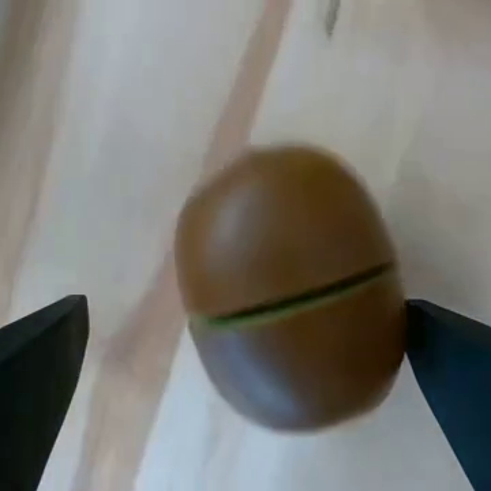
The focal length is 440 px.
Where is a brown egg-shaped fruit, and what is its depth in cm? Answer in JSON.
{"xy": [289, 285], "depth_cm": 9.3}
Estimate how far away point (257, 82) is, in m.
0.13
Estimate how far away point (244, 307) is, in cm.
9.6
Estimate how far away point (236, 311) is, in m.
0.10
